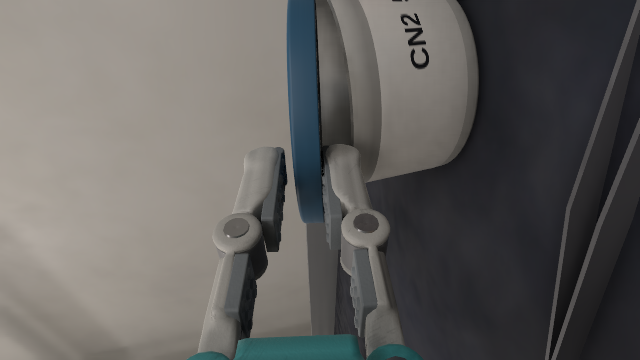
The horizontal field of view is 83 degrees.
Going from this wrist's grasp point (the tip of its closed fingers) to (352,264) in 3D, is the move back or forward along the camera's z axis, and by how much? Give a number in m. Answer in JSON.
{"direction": "back", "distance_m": 0.027}

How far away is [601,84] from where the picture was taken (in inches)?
3.58

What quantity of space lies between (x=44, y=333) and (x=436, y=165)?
0.777m

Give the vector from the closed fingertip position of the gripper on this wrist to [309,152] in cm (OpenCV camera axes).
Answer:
(0.2, -1.0, -0.9)

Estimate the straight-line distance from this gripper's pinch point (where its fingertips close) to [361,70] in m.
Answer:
0.044

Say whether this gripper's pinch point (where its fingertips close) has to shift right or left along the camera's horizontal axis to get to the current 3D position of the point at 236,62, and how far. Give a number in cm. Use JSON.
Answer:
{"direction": "left", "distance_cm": 8.4}

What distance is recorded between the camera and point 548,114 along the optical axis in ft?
0.357

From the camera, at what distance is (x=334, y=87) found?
0.208 meters

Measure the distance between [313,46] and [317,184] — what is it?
0.043 m

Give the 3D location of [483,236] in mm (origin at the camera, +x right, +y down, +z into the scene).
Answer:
(69, 24, 152)

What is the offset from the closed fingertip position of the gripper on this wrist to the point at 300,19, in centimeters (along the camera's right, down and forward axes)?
(0.0, -5.1, -0.9)

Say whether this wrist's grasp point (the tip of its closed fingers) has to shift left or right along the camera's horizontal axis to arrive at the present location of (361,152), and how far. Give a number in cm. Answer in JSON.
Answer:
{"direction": "right", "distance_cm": 2.1}

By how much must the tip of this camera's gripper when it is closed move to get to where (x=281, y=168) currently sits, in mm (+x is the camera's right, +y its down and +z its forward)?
(-7, -5, -1)

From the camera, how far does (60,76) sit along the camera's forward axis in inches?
14.02

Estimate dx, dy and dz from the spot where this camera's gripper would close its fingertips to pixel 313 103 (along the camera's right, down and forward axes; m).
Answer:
(0.004, -0.024, -0.013)

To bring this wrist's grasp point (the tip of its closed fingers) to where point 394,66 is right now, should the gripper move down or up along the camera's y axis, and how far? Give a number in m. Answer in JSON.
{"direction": "up", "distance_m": 0.042}

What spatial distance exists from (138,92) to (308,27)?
33.7cm

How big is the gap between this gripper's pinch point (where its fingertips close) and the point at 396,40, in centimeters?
6.2

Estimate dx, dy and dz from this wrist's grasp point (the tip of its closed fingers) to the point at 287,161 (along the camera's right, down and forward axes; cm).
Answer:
(-3.9, -2.7, 37.8)

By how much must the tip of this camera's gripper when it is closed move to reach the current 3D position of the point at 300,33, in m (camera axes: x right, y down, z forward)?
(0.000, -0.046, -0.011)
